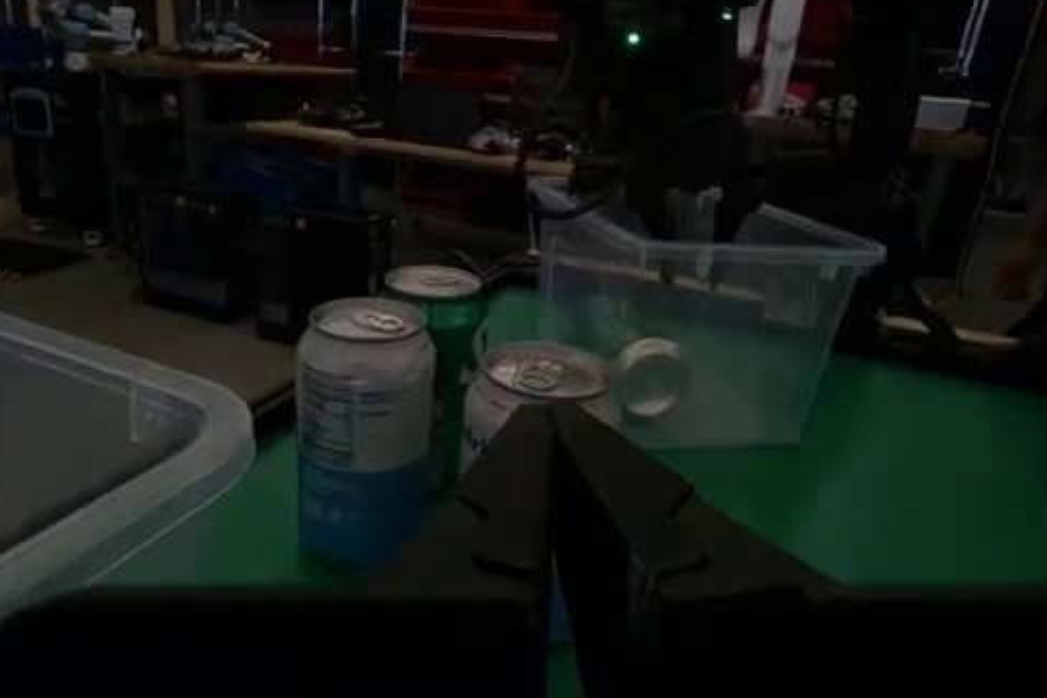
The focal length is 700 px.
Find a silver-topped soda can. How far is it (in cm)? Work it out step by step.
Position in the image: (537, 372)
Opposite edges: (466, 413), (607, 374)
Size in the image = sqrt((607 - 466)**2 + (413 - 374)**2) = 146 px
True size ~ 5.9 cm
Distance = focal length * true size / size in the image = 700 * 5.9 / 146 = 28.3 cm
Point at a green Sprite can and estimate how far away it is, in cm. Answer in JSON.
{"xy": [440, 288], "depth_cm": 38.1}
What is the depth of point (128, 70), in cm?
337.4
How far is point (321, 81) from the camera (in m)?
3.522
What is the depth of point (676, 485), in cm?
7.6
